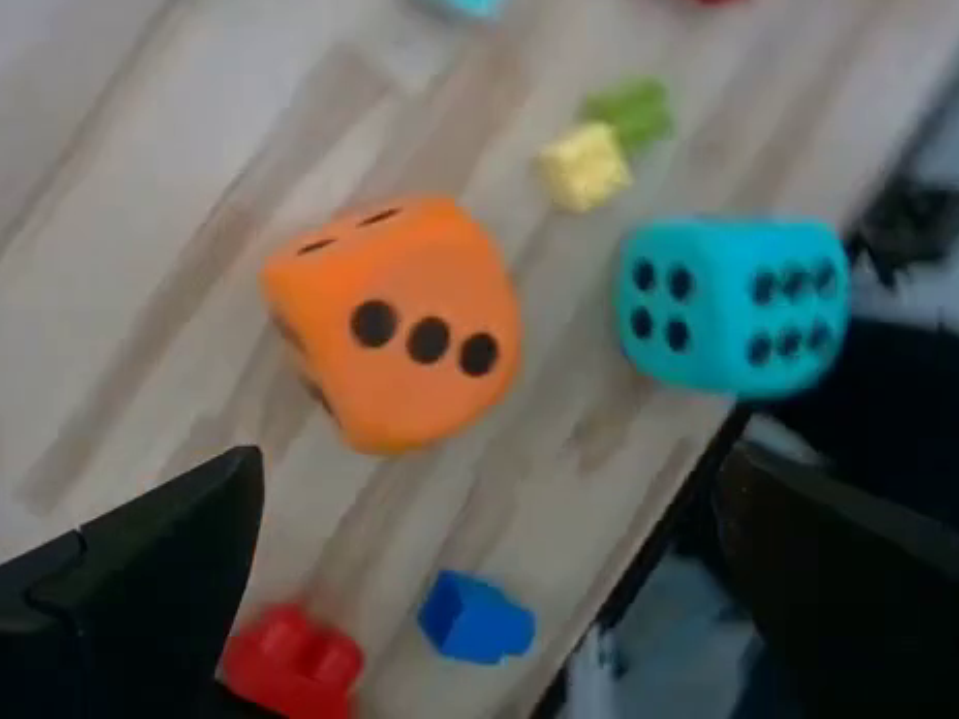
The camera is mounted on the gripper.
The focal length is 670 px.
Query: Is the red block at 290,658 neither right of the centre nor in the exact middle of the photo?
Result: yes
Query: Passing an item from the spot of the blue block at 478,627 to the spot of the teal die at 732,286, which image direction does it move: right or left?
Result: right
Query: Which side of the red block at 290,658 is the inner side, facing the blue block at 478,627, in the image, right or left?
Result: right
